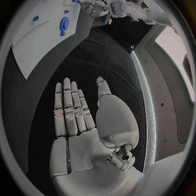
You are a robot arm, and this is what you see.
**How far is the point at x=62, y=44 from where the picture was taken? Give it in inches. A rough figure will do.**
9 in.

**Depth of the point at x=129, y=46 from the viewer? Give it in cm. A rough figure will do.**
215 cm.

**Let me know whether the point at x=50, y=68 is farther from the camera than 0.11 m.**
Yes.

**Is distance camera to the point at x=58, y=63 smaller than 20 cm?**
No.

